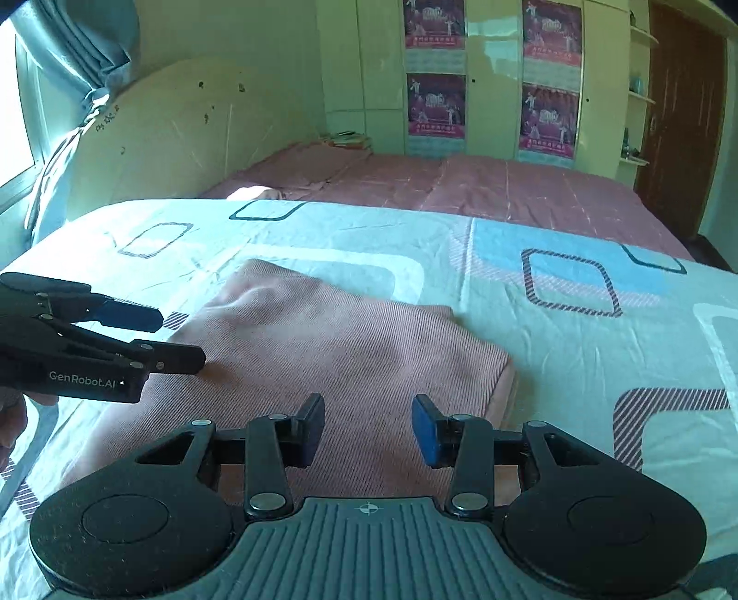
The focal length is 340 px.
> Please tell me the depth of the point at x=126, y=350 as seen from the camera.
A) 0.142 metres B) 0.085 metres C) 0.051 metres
A)
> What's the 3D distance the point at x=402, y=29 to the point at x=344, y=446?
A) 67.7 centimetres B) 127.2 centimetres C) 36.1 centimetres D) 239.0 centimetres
D)
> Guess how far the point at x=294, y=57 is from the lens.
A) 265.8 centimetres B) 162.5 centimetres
B)
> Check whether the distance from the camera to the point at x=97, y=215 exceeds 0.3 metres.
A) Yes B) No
A)
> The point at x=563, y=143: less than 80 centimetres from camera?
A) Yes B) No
B)
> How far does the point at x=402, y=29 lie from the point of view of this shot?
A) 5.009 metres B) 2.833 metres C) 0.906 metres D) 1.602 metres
D)
